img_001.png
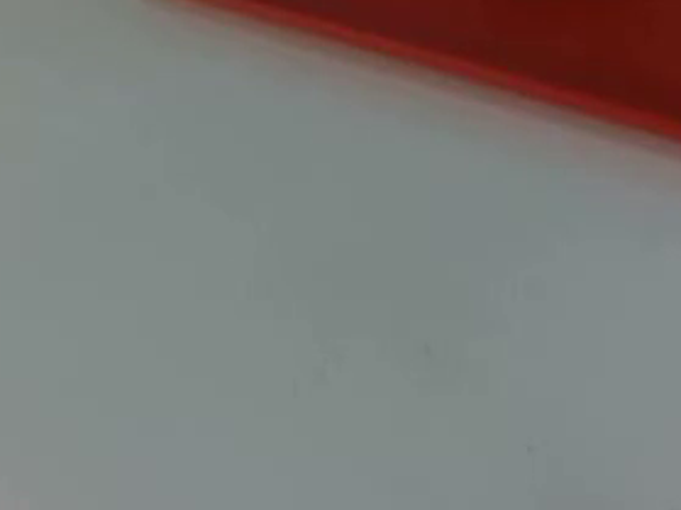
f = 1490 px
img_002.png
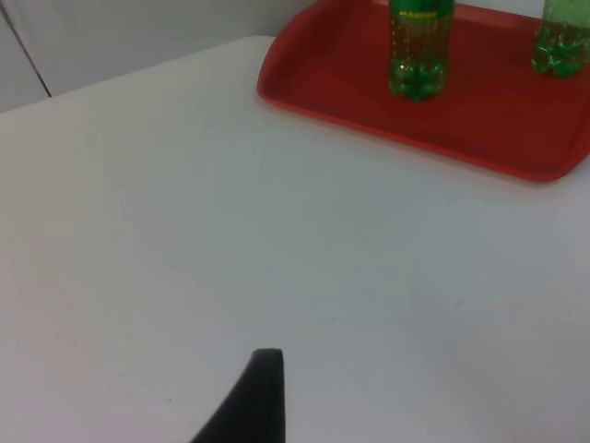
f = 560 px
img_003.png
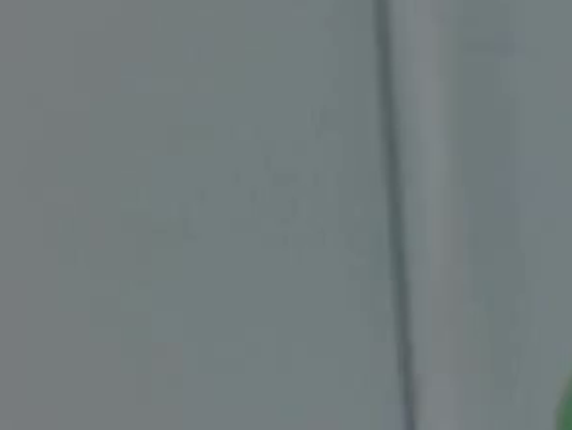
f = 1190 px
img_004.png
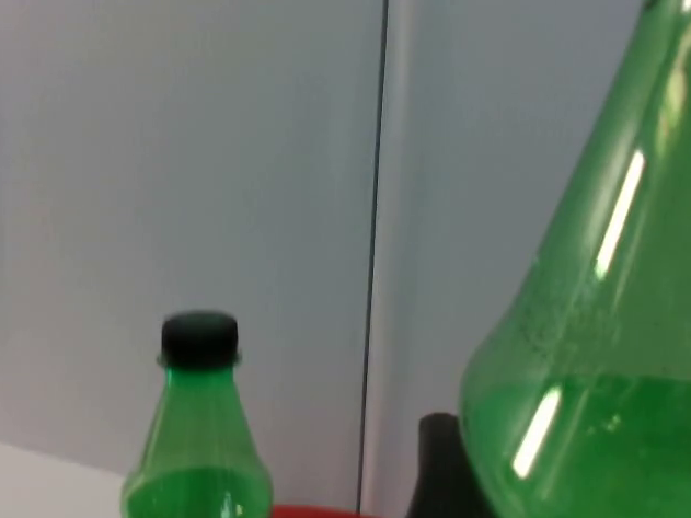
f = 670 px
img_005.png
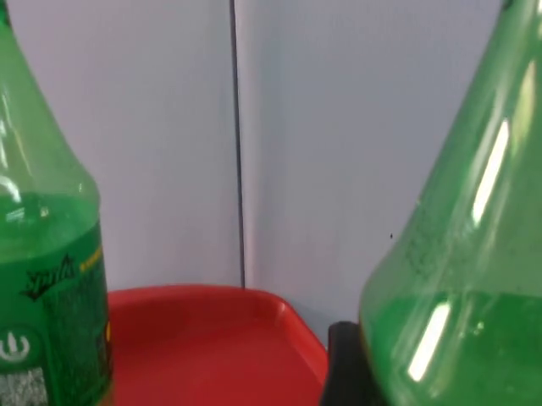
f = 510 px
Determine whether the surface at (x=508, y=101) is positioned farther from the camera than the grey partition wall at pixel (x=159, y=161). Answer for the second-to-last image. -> no
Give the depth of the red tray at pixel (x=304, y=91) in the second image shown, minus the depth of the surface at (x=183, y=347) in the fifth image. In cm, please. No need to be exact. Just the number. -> 30
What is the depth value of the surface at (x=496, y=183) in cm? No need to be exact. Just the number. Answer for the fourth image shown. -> 41
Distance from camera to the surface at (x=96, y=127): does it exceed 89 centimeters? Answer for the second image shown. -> no
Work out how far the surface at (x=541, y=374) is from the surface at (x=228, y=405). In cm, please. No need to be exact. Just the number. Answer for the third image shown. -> 10
